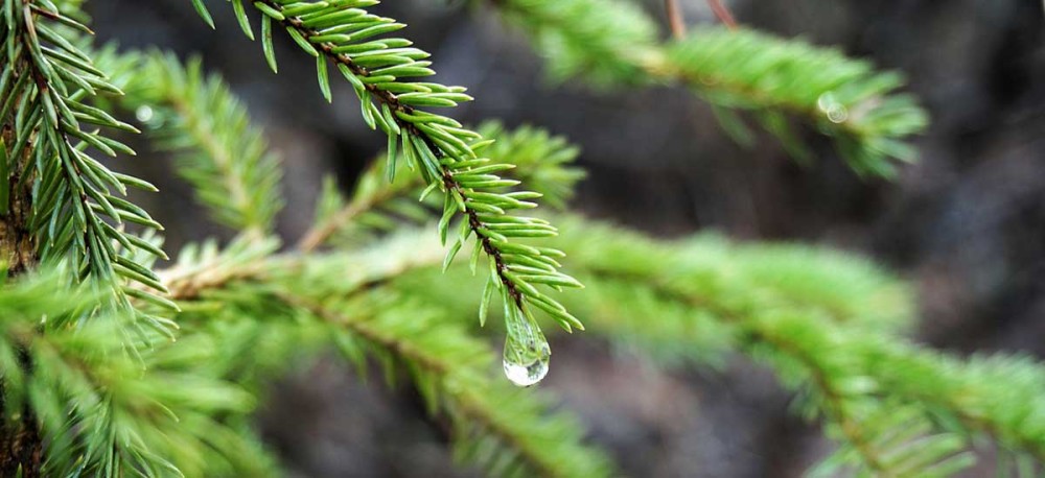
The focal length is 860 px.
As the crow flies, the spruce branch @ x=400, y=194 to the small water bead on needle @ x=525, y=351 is 2.3 inches.
